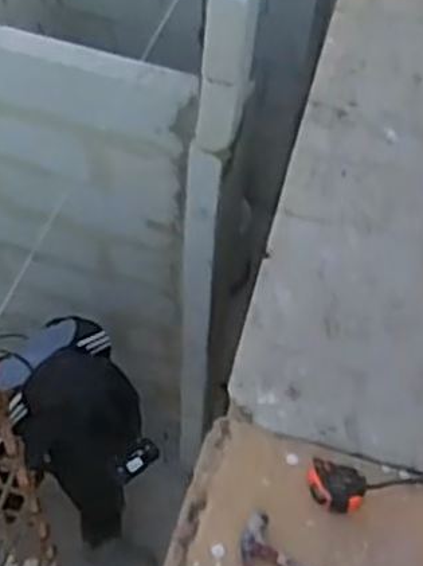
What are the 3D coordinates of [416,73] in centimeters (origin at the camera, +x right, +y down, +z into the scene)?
(45.8, -46.6, 204.1)

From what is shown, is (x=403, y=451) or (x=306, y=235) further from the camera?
(x=306, y=235)

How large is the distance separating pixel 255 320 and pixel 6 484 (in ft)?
1.983

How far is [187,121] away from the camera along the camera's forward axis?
2.243m

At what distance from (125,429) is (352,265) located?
0.667 metres

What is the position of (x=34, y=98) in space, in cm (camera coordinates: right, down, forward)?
(-45.1, -46.7, 236.9)

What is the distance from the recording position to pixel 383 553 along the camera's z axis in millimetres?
1375

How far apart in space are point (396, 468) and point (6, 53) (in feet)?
4.547

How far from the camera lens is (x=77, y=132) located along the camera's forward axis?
2.430 m

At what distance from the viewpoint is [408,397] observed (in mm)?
1542

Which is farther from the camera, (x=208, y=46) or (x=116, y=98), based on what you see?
(x=116, y=98)

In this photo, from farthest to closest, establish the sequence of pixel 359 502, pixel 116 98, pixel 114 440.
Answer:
pixel 116 98 > pixel 114 440 > pixel 359 502

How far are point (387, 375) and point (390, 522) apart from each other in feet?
0.874

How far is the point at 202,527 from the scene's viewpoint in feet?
4.557

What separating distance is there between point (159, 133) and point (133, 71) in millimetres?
180

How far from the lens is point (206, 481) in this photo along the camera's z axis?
1.432 metres

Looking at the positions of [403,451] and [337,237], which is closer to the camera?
[403,451]

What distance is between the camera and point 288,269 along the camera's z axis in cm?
164.2

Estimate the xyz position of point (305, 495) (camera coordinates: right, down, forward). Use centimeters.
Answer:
(14.6, 32.9, 140.5)

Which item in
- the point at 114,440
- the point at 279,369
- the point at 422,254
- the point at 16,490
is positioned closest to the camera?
the point at 16,490

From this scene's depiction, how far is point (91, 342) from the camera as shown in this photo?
2.191m

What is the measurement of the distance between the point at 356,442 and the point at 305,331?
217mm

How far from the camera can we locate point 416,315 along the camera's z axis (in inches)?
64.38
